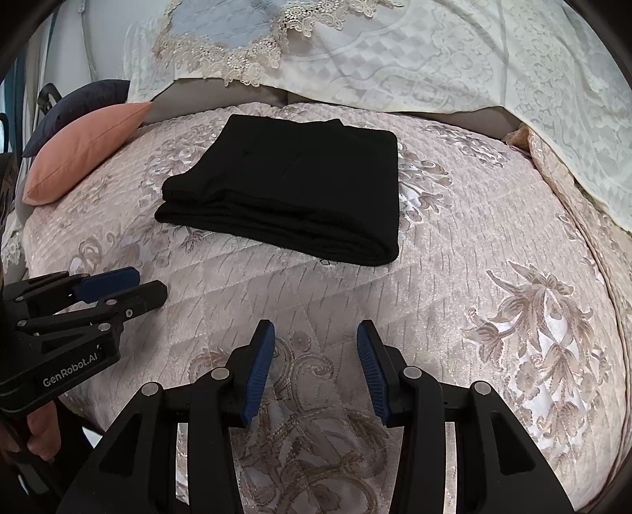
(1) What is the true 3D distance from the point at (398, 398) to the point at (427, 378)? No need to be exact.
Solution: 13mm
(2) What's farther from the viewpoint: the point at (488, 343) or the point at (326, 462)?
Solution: the point at (488, 343)
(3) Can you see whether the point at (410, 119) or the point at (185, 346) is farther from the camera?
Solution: the point at (410, 119)
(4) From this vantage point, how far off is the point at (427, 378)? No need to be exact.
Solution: 72mm
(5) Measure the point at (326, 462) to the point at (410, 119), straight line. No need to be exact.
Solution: 482mm
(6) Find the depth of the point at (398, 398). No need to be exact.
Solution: 69mm
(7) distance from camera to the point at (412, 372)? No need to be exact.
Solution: 76mm
